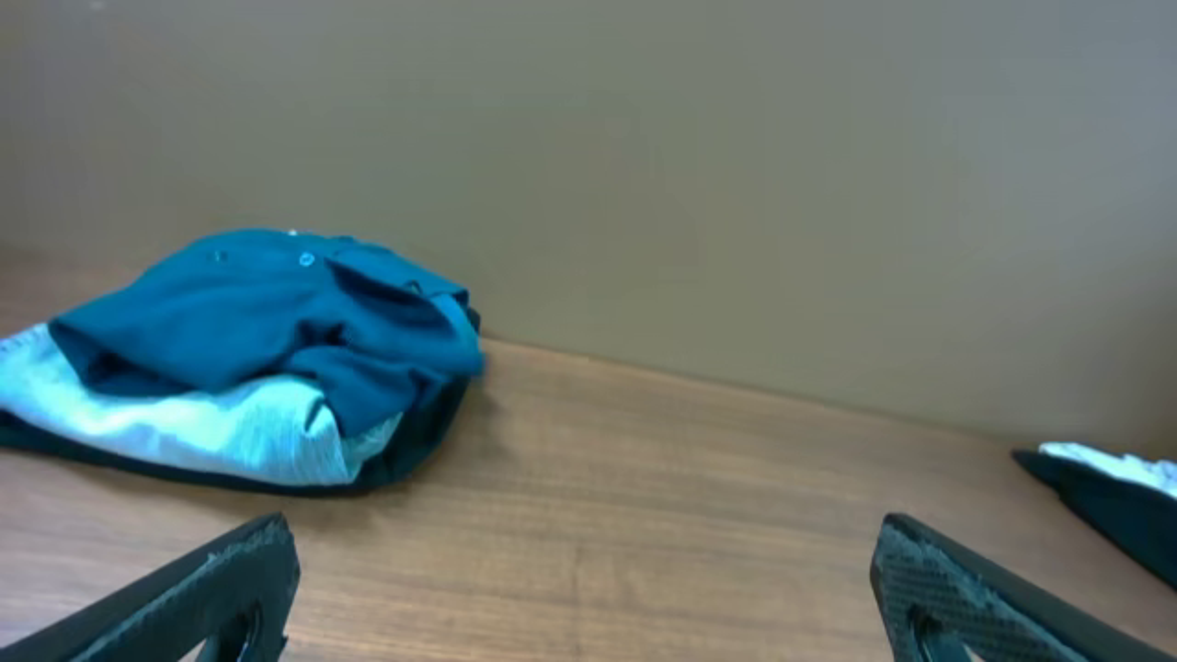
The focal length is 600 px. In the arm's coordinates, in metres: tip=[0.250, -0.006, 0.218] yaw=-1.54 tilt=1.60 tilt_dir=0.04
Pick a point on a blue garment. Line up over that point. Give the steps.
Blue garment: pixel (271, 302)
Spot straight below the gripper: below the picture
Error right in the picture ~ -0.182 m
Error up in the picture ~ 0.289 m
Picture right, in the arm's axes = (cos(yaw), sin(yaw)) = (cos(-1.54), sin(-1.54)) = (0.031, -1.000)
Picture up, in the arm's axes = (-sin(yaw), cos(yaw)) = (1.000, 0.031)
Move = error right * picture right + error up * picture up = -0.182 * (0.031, -1.000) + 0.289 * (1.000, 0.031) = (0.283, 0.191) m
Target = tip + move = (0.250, -0.006) + (0.283, 0.191) = (0.533, 0.185) m
Distance to move = sqrt(0.283**2 + 0.191**2) = 0.341 m
Already lined up (within 0.02 m)? 0.341 >= 0.02, so no
